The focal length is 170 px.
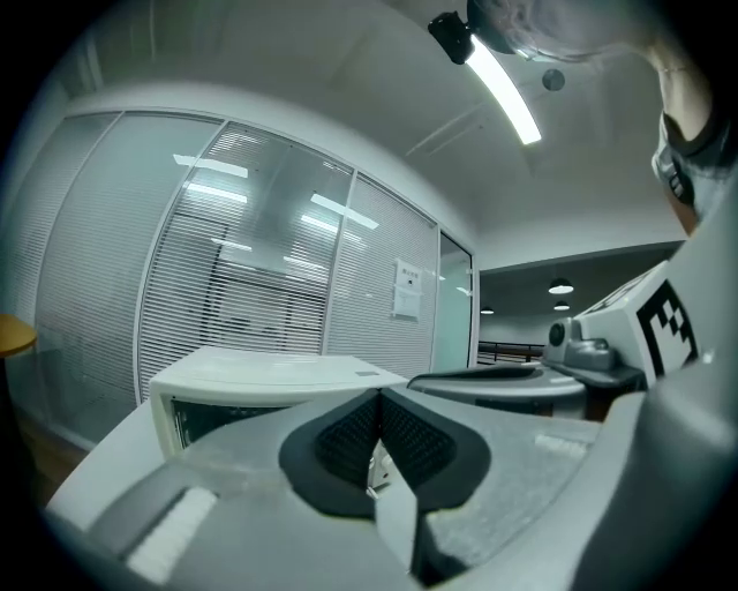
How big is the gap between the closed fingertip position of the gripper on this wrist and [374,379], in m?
0.225

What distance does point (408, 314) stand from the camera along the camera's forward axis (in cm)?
142.1

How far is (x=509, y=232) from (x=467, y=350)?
169.5 centimetres

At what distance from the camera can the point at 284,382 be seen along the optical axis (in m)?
0.233

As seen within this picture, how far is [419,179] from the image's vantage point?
5.462 feet

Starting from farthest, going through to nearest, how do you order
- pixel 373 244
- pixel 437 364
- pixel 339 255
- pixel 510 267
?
pixel 510 267, pixel 437 364, pixel 373 244, pixel 339 255

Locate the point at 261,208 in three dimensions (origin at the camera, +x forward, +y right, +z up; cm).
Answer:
(85.0, -66.0, 53.2)

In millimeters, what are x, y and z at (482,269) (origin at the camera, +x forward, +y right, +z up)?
(2152, 1503, 402)

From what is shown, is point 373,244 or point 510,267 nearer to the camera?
point 373,244

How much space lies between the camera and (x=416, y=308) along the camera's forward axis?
58.20 inches

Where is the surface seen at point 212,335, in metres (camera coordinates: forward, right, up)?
(0.690, -0.821, -0.188)

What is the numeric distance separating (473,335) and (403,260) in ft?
4.879

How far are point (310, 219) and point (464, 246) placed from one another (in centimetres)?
188.4

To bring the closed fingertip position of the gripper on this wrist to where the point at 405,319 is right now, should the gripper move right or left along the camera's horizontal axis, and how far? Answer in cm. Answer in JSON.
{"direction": "right", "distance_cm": 25.1}

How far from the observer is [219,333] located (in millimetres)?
712

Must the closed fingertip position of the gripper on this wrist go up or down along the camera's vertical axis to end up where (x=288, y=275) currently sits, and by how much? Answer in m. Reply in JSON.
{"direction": "up", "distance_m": 0.187}

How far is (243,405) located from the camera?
0.166 metres

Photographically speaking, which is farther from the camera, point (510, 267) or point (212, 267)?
point (510, 267)

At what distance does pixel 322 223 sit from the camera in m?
1.060

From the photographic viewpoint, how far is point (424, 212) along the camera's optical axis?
1621 millimetres

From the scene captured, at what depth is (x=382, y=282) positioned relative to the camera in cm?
129.1

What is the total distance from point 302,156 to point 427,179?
142.4 cm

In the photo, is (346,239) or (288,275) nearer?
(288,275)

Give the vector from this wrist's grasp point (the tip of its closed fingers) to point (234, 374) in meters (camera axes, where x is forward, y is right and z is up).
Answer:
(0.102, -0.221, -0.063)

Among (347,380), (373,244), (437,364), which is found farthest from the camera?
(437,364)

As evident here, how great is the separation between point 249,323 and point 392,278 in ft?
3.343

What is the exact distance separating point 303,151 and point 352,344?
1.428 m
